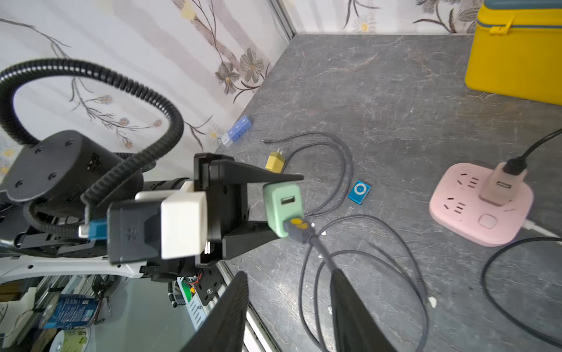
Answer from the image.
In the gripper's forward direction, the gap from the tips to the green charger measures 75 mm.
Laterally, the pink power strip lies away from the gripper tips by 273 mm right.
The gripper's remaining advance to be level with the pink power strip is 150 mm.
